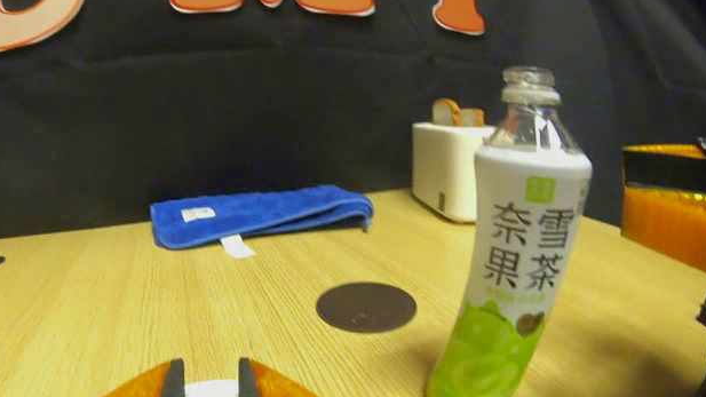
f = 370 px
Give me the depth of the point at [135, 179]. Report lengths in millimeters. A rough figure will do.

approximately 551 mm

Quick check: how far is the point at [18, 165] from the point at [433, 235], in millimeters? A rough figure will do.

approximately 705 mm

Is it the point at [211, 366] or the point at [18, 165] that's closer to the camera?

the point at [211, 366]

depth from camera for the point at [277, 262]
Report lengths in millimeters. A rough figure will do.

approximately 468 mm

